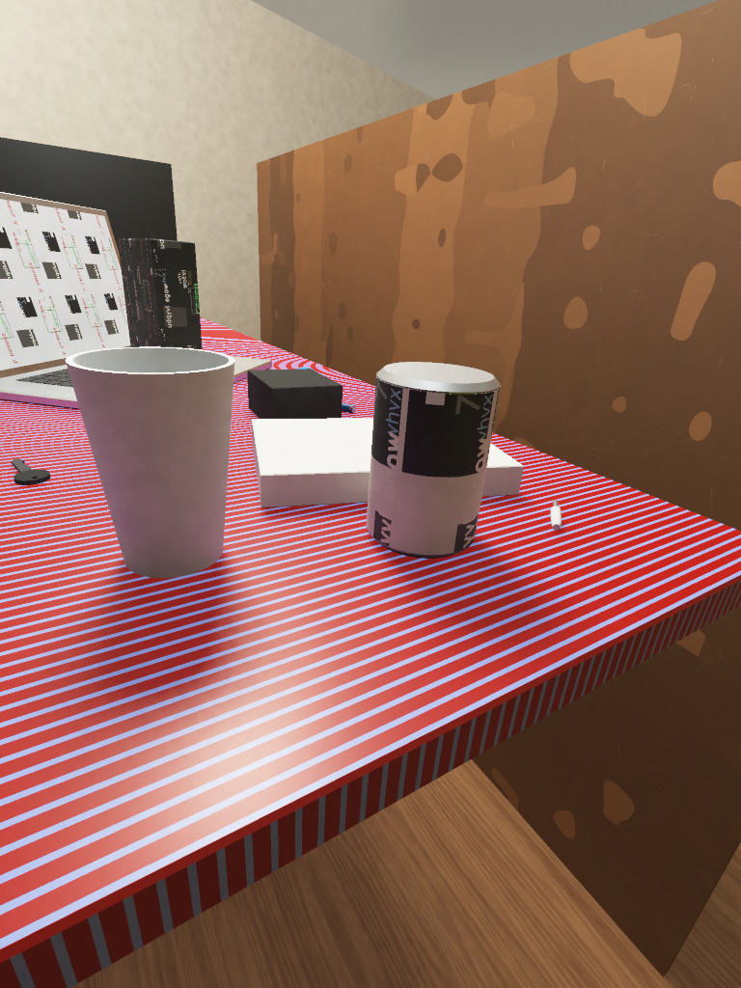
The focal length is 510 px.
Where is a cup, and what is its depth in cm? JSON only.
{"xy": [160, 450], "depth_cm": 24.4}
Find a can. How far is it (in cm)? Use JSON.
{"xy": [429, 456], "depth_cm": 28.7}
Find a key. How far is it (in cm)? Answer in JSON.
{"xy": [29, 474], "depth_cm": 38.9}
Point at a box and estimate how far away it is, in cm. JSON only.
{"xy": [293, 395], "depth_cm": 53.5}
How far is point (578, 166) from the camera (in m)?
0.760
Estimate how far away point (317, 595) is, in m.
0.275
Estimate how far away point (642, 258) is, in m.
0.704
